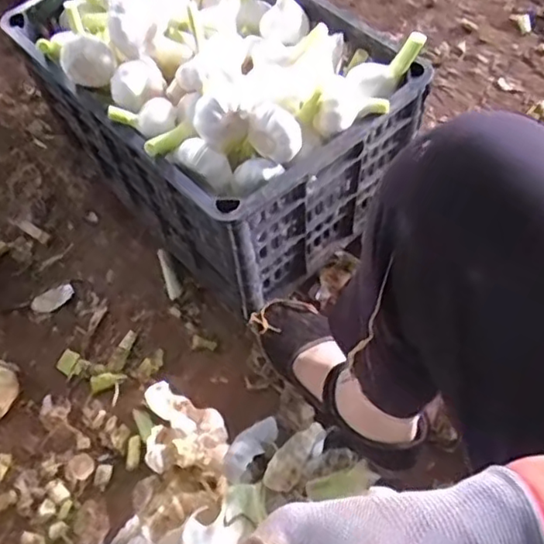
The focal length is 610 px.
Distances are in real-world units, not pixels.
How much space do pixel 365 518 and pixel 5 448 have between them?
54.9cm

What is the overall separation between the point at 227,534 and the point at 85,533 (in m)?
0.152

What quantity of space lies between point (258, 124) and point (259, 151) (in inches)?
1.26

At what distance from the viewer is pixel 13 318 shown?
2.507ft

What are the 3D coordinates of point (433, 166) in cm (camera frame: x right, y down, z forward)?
(9.1, -5.9, 34.4)

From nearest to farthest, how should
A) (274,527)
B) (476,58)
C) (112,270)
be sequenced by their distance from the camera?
(274,527)
(112,270)
(476,58)

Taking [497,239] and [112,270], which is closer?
[497,239]

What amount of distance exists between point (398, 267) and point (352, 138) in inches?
10.75

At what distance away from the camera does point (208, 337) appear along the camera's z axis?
0.736 meters

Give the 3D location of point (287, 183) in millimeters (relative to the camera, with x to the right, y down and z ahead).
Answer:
(15, -86, 588)

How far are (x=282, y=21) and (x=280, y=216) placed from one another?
0.776 ft

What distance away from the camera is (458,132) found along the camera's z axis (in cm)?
34.5

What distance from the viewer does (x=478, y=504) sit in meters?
0.269

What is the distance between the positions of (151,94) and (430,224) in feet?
1.335

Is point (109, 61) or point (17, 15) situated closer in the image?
point (109, 61)

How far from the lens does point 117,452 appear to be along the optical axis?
667 mm

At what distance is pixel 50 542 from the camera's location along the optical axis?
0.624 m

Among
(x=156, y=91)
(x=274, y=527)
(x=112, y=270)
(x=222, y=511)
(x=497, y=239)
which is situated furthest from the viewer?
(x=112, y=270)

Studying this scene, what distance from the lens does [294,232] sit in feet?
2.240

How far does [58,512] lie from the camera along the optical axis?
63.8cm

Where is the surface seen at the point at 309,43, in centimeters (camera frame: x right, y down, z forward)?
(4.1, -24.6, 65.1)

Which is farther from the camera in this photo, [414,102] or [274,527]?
[414,102]

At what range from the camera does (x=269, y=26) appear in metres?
0.700
